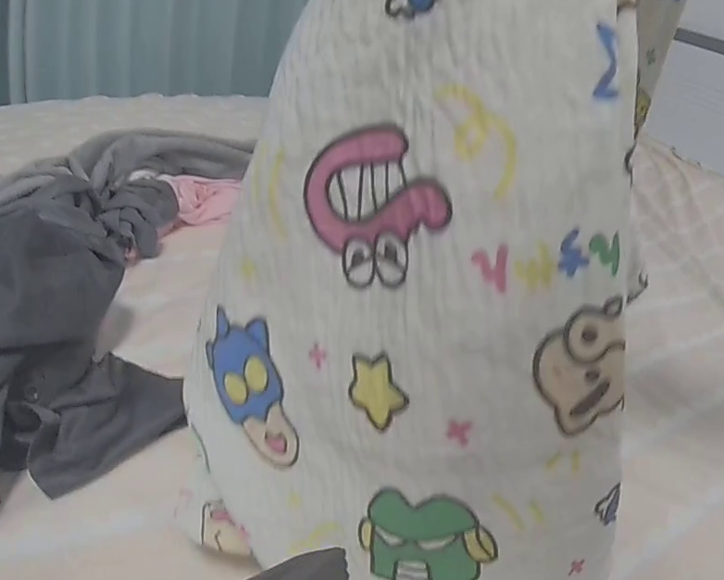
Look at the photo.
Question: How far away does point <218, 556> sit from the point where this was shot?
Answer: 25.5 cm

Question: How far away does point <207, 204> sit from the point where this was shot?
Answer: 59.4 cm

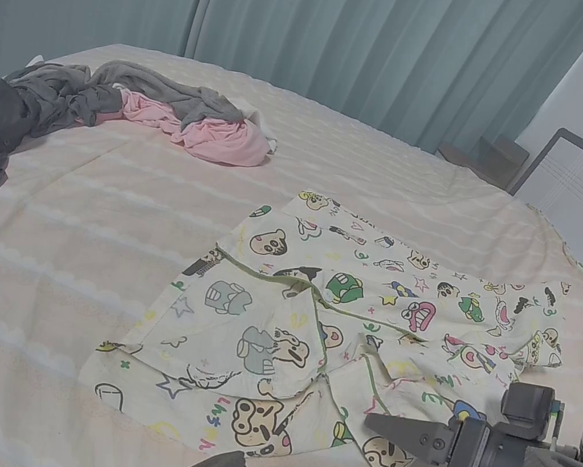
Question: How far away does point <509, 113> sit from the point where this was shot?
Answer: 134.2 cm

Question: How far away does point <307, 305> sit from the point where this was shot?
Answer: 31.4 cm

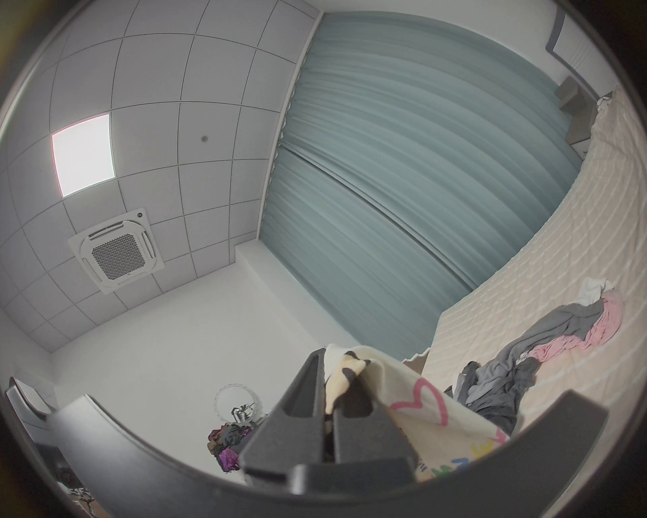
Question: How far away does point <276, 354> sit from the point where this was shot?
Answer: 209.9 cm

Question: How far away does point <190, 297> sit from the point where this was shot?
Answer: 216.3 cm

